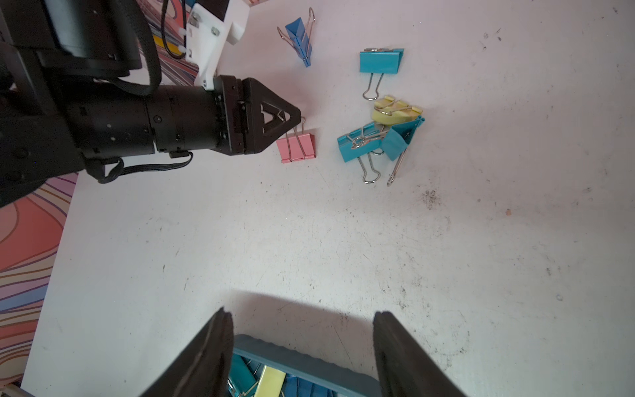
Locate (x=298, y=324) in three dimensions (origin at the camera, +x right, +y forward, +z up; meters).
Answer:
(-0.010, 0.270, -0.142)

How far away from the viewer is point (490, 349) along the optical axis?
208 millimetres

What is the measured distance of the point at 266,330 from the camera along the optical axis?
0.281 m

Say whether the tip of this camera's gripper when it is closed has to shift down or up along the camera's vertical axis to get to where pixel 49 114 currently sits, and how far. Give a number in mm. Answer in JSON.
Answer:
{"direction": "up", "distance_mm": 102}

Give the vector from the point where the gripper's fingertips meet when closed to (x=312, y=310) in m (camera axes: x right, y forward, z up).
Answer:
(0.005, 0.173, -0.076)

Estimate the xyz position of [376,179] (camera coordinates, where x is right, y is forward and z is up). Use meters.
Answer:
(0.086, 0.277, 0.022)

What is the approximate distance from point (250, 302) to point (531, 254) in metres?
0.314

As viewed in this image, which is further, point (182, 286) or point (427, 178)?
point (182, 286)

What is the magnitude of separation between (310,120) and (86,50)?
236 millimetres

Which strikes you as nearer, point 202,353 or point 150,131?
point 202,353

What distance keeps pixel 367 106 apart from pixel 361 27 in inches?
5.08

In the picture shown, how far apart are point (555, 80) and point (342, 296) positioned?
1.052 feet

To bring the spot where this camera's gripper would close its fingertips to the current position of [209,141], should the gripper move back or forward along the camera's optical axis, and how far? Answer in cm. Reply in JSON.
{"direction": "forward", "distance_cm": 11.5}

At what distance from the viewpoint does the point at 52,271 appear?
45.2 cm

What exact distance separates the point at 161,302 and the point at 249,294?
15.6 centimetres

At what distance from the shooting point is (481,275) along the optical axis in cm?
22.3

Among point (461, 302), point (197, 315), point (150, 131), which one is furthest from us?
point (197, 315)

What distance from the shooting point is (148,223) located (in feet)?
1.285

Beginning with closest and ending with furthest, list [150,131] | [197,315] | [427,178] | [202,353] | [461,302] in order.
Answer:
[202,353]
[150,131]
[461,302]
[427,178]
[197,315]

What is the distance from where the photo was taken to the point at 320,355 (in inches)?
10.01

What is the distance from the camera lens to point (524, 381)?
7.72 inches

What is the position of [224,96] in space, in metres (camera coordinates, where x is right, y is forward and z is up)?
(-0.079, 0.211, 0.091)

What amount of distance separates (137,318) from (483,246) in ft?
1.591

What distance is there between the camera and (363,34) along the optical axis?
0.334 metres

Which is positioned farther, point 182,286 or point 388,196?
point 182,286

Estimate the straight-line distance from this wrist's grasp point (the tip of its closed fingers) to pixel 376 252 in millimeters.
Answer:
183

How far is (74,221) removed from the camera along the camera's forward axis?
465 mm
